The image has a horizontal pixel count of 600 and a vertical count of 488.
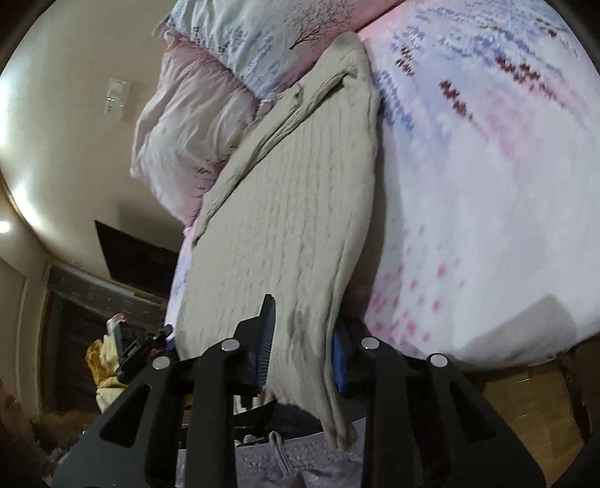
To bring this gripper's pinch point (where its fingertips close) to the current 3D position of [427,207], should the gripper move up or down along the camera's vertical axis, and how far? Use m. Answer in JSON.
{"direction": "up", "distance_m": 0.056}

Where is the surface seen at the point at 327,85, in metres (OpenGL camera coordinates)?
(0.031, 0.178, -0.211)

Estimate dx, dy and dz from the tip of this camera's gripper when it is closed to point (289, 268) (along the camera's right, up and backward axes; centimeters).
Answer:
(-0.8, 1.9, -3.9)

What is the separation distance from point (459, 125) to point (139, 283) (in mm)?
2074

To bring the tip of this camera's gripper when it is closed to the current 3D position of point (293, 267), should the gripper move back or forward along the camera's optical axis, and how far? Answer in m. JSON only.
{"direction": "forward", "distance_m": 0.036}

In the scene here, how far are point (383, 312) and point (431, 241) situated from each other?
0.044 m

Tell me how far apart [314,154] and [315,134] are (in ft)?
0.096

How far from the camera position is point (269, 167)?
29.1 cm

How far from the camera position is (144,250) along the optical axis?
3.554 feet

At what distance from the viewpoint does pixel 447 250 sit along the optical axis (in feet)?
0.304

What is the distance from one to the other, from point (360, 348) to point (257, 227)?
198 millimetres

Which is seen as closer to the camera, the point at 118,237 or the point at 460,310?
the point at 460,310

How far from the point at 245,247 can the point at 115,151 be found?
2.920 feet

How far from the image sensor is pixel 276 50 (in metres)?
0.308

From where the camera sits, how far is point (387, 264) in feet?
0.390

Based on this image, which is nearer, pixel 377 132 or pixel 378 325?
pixel 378 325

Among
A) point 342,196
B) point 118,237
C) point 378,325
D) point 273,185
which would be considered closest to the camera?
point 378,325

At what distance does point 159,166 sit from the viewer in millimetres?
560

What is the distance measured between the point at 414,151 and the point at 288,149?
0.565 feet

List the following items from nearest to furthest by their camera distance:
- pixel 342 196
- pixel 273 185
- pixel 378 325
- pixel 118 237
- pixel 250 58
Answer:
pixel 378 325
pixel 342 196
pixel 273 185
pixel 250 58
pixel 118 237

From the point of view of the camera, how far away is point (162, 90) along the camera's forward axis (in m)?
0.401

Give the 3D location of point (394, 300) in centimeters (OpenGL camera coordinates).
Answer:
(4.9, -2.9, -10.9)

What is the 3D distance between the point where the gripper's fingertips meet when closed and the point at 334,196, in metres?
0.080

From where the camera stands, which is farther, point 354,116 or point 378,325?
point 354,116

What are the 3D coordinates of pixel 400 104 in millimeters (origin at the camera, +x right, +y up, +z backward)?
(77, 107, -139)

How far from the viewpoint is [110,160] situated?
2.289ft

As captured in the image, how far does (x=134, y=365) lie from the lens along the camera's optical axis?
0.302 meters
